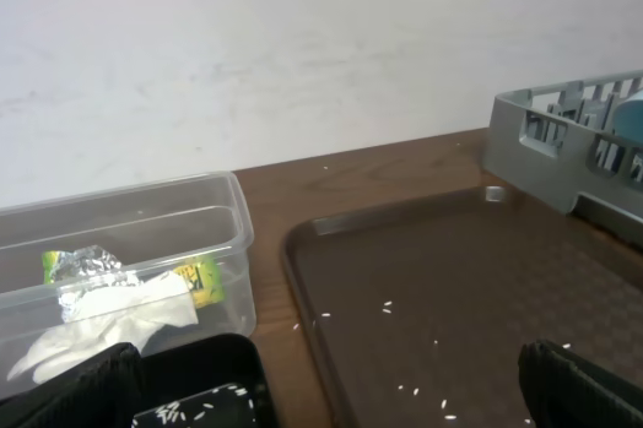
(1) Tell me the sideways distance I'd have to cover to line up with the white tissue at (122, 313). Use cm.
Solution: Left: 13.7 cm
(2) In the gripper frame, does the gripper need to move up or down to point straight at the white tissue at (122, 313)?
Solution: Down
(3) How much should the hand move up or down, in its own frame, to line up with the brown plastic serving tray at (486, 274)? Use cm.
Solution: Down: 13.4 cm
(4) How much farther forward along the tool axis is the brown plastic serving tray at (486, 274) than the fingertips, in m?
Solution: 0.239 m
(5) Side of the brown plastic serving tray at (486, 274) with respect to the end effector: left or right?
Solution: Right
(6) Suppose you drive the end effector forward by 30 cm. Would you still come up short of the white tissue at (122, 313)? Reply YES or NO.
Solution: NO
